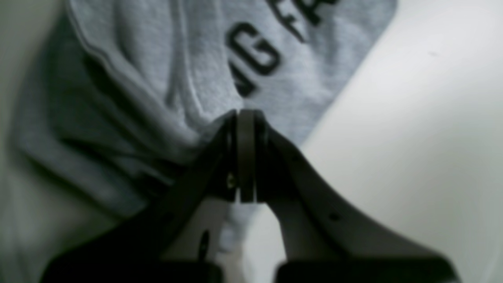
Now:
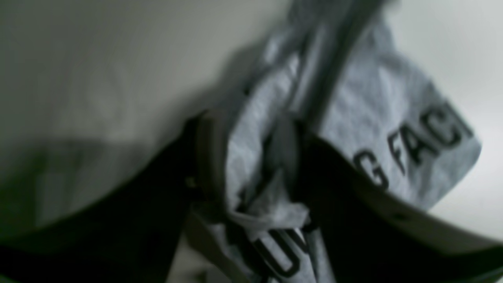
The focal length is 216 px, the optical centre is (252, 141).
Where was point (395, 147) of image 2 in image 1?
[284, 12]
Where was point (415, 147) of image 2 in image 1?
[311, 4]
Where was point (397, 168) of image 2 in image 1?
[291, 36]
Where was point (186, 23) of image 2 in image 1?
out of view
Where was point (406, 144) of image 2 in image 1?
[298, 5]
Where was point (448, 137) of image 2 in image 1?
out of view
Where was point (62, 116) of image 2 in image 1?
out of view
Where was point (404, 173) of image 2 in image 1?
[304, 41]
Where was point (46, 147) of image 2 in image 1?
out of view
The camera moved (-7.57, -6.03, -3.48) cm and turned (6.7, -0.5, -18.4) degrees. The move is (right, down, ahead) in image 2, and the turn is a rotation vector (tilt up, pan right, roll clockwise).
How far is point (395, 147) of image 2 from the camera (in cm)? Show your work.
Same point in image 1: (284, 12)
Lens distortion: small
Corrected for the turn = (284, 12) rotated by (-6.7, 0.5, 18.4) degrees = (317, 59)
Parallax in y = 59 - 147 = -88 px
Pixels from centre = 59 - 141 = -82 px
Depth = (focal length × move down - pixels from centre × move ahead) / parallax = (216 × (-6.03) - (-82) × (-3.48)) / (-88) = (-1302.48 - 285.36) / (-88) = -1587.84 / (-88) = 18.0 cm
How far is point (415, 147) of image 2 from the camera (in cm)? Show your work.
Same point in image 1: (311, 4)
Lens distortion: small
Corrected for the turn = (311, 4) rotated by (-6.7, 0.5, 18.4) degrees = (344, 60)
Parallax in y = 60 - 147 = -87 px
Pixels from centre = 60 - 141 = -81 px
Depth = (focal length × move down - pixels from centre × move ahead) / parallax = (216 × (-6.03) - (-81) × (-3.48)) / (-87) = (-1302.48 - 281.88) / (-87) = -1584.36 / (-87) = 18.2 cm
